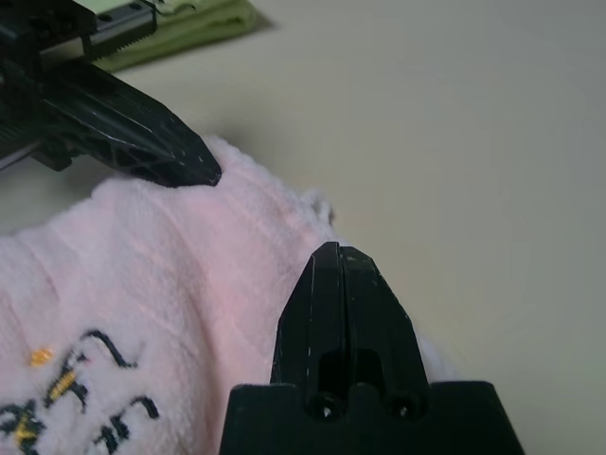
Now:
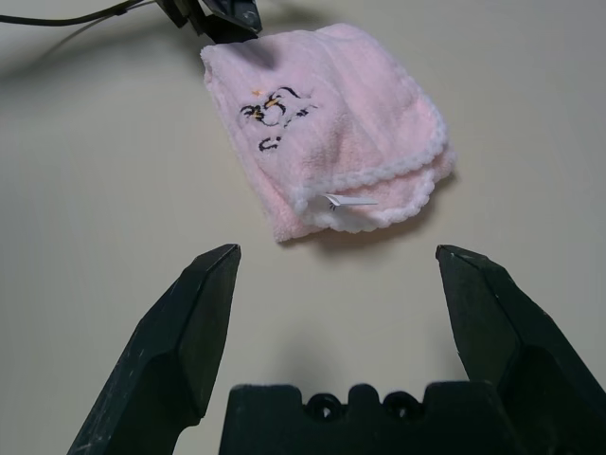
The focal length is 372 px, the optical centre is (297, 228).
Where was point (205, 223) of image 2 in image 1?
out of view
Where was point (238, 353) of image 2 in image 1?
out of view
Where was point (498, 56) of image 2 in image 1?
[501, 154]
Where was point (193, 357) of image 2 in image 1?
on the gripper
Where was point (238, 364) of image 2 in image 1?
out of view
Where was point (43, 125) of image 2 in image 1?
out of view
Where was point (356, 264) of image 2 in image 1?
out of view
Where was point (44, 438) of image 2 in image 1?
out of view
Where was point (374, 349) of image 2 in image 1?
out of view
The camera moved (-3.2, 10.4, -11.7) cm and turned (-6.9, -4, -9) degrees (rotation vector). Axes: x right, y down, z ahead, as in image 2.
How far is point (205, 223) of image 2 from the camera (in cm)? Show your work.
Match in image 1: out of view, so can't triangulate
Estimated depth ≈ 21.6 cm
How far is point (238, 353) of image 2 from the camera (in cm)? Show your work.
Match in image 1: out of view, so can't triangulate
Estimated depth ≈ 17.5 cm
